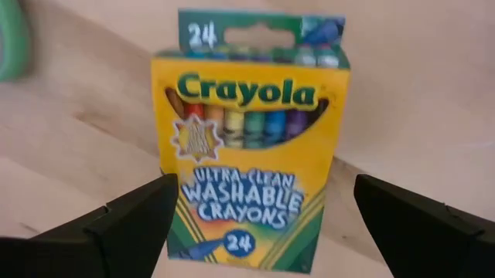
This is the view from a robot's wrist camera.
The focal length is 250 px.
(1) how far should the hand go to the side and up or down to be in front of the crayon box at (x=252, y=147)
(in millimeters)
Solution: Left by 10 millimetres, then up by 13 millimetres
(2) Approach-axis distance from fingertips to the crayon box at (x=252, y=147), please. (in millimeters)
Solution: 8 millimetres
